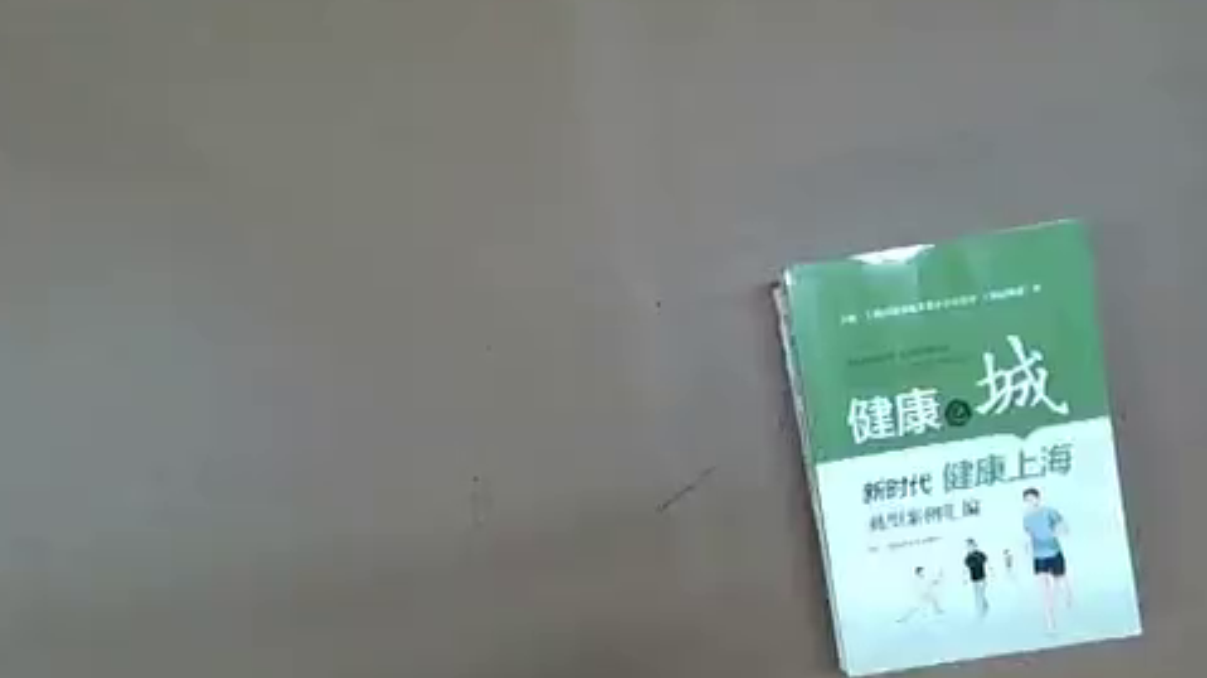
the green-and-white book @ <956, 442> real width (centimetres) = 17.8
distance from camera to the green-and-white book @ <956, 442> (centimetres) = 55.8
